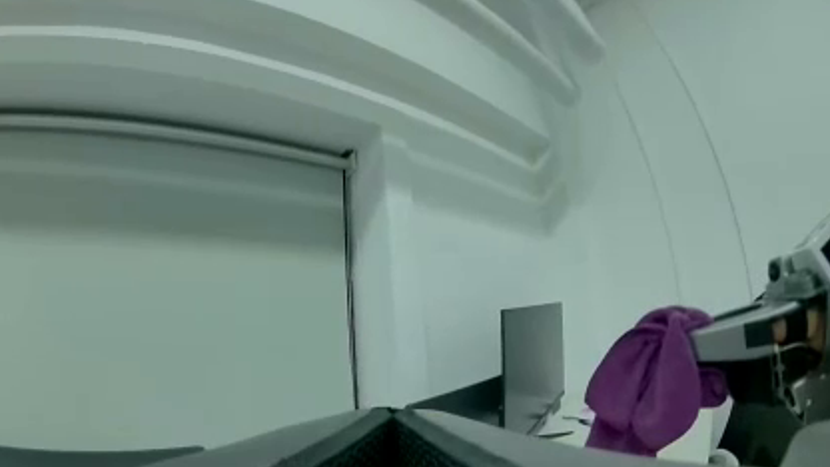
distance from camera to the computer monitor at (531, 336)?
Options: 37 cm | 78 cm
78 cm
